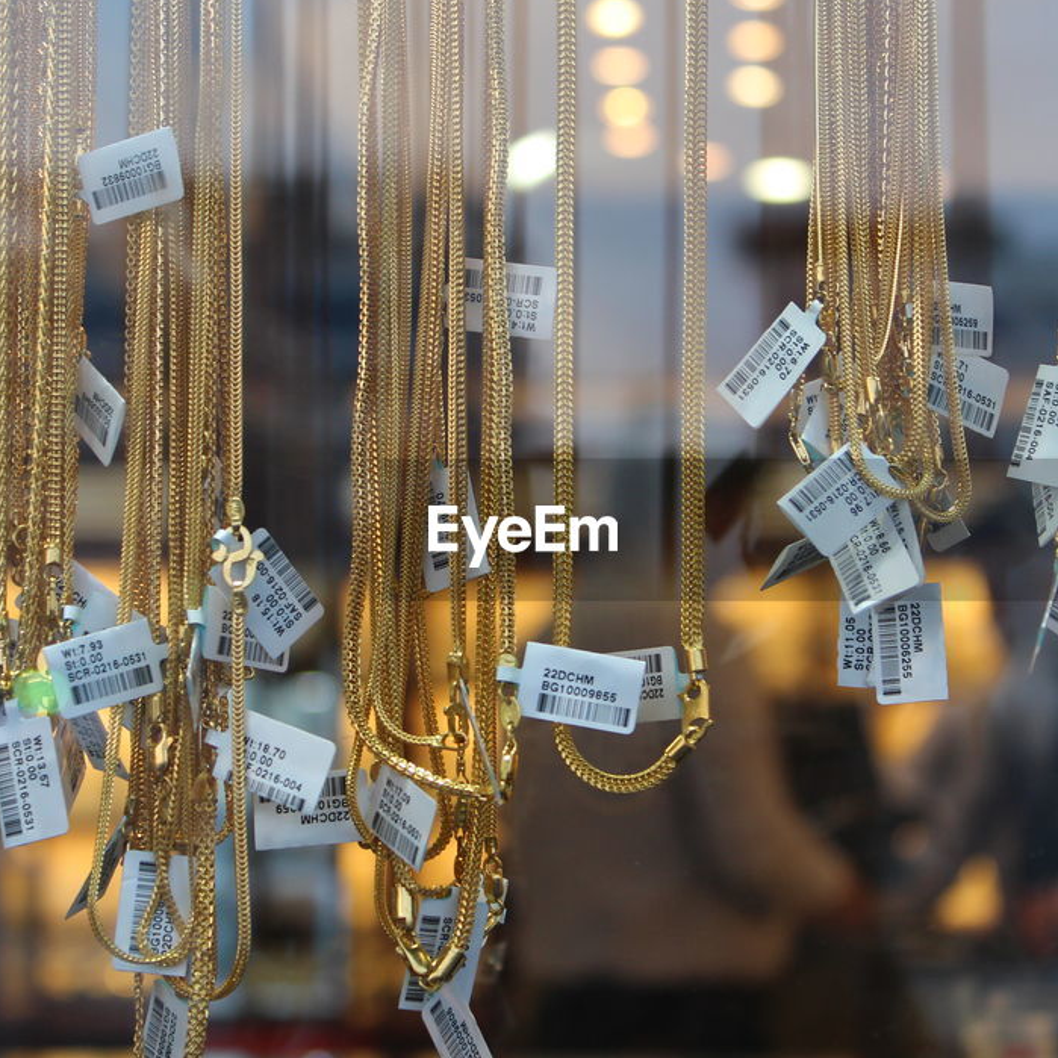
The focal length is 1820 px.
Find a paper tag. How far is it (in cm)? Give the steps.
Location: (29, 780)
Opposite edges: (20, 713), (37, 842)
Size in the image = √((37 - 20)² + (842 - 713)²) = 130 px
Real size ≈ 2.1 cm
Depth = focal length × real size / size in the image = 1820 × 2.1 / 130 = 29.4 cm
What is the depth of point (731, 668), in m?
0.346
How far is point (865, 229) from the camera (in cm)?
31.7
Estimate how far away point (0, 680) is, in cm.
30.3
